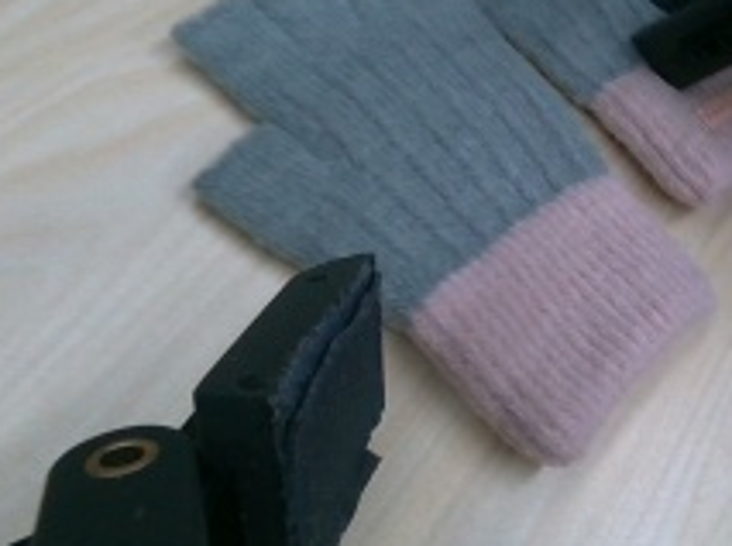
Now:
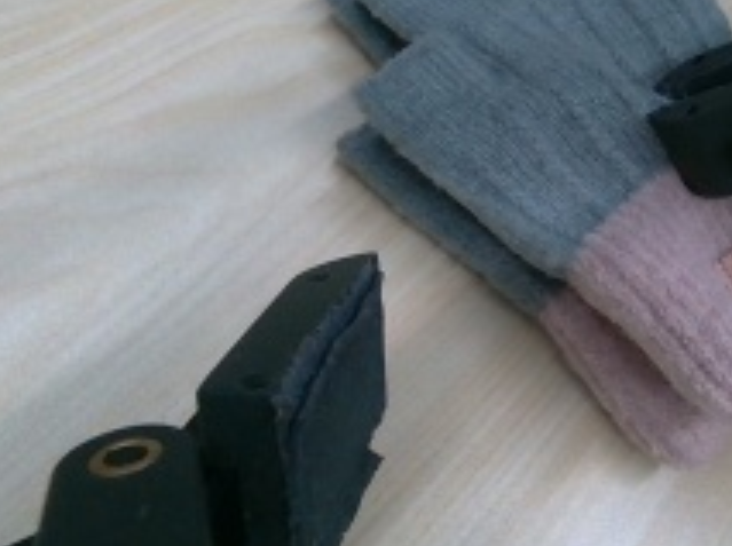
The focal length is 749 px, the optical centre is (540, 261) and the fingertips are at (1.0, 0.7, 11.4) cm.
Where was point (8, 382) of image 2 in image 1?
out of view
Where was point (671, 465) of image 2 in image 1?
[548, 463]
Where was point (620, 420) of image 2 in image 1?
[493, 425]
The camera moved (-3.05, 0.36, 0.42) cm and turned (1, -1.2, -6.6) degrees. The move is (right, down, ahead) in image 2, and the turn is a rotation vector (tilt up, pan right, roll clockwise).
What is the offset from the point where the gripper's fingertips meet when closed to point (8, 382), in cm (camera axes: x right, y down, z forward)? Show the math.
In image 1: out of view, so can't triangulate
Depth ≈ 14.0 cm
Right of the camera ≈ -10.1 cm
Down from the camera ≈ 2.3 cm
From the fingertips = (right, down, depth) - fingertips = (-10.1, 2.3, 14.0) - (1.0, 0.7, 11.4) = (-11.1, 1.6, 2.6) cm
Is that point where the fingertips would close? no
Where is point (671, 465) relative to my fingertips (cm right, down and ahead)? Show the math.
In image 1: (548, 463)
Lens distortion: small
Without the rotation = (548, 463) rotated by (-1, 1.2, 6.6) degrees = (540, 478)
Parallax in x = 540 - 671 = -131 px
Pixels from centre = 540 - 540 = 0 px
Depth = (focal length * move right - pixels from centre * move ahead) / parallax = (749 * (-3.05) - 0 * 0.42) / (-131) = (-2284.45 - 0) / (-131) = -2284.45 / (-131) = 17.4 cm
Right of the camera = (x - centre x) * depth / focal length = (671 - 540) * 17.4 / 749 = 3.0 cm
Down from the camera = (y - centre y) * depth / focal length = (465 - 261) * 17.4 / 749 = 4.7 cm
From the fingertips = (right, down, depth) - fingertips = (3.0, 4.7, 17.4) - (1.0, 0.7, 11.4) = (2.0, 4.0, 6.0) cm
Is that point where the fingertips would close? no
